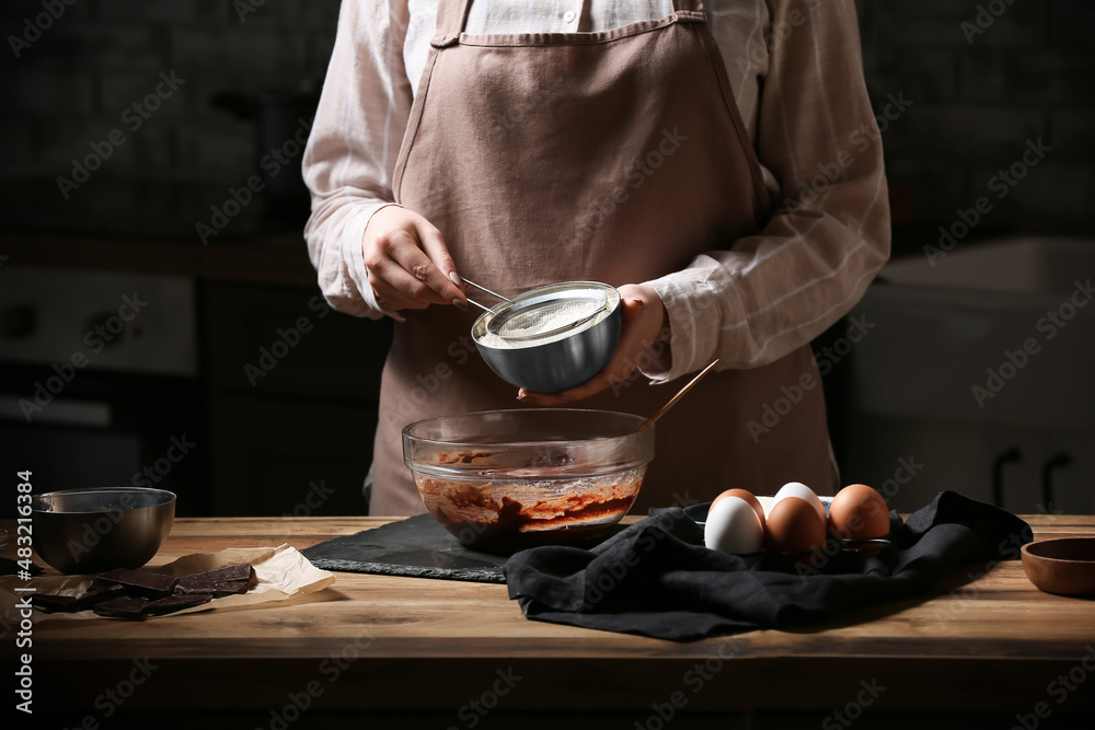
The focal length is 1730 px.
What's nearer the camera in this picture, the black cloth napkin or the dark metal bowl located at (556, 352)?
the black cloth napkin
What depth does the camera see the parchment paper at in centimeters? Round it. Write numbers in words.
one hundred thirty-five centimetres
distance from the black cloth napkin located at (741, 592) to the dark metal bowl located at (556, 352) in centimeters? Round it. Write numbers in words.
twenty-nine centimetres
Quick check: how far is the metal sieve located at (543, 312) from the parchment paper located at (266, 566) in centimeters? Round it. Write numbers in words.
thirty-two centimetres
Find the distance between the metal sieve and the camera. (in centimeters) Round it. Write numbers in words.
one hundred forty-eight centimetres
